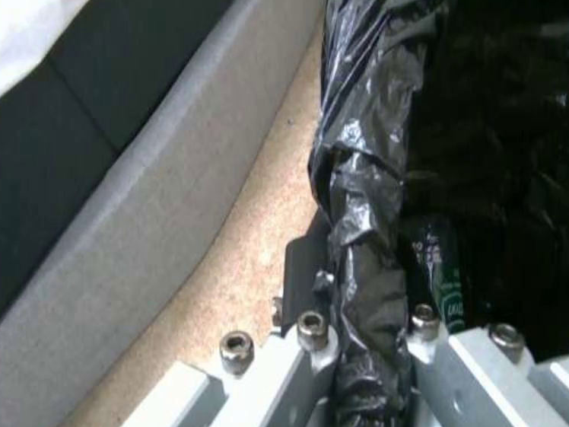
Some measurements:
Query: Find the distance between pixel 281,180 and the camera. [cm] Reply in plain English.
Result: Depth: 65.0 centimeters.
Query: How much farther from the camera is pixel 252,261 than pixel 103,96? [cm] Reply in plain English.
Result: Close to 12.1 centimeters.
Query: Work out how far pixel 219,142 is from the camera's viewpoint. [cm] Reply in plain English.
Result: About 58.9 centimeters from the camera.
Query: Less than 100 centimeters from the camera: is that where pixel 241,152 is?
Result: yep
Query: Please tell me the depth of pixel 189,19 as seen from the camera. [cm] Reply in plain English.
Result: The camera is 52.6 centimeters from pixel 189,19.
Query: What is the depth value of pixel 123,89? [cm] Reply in plain English.
Result: Its depth is about 48.3 centimeters.
Query: What's the distance between pixel 252,261 and pixel 189,19? [cm] Reply in plain English.
Result: Around 27.5 centimeters.
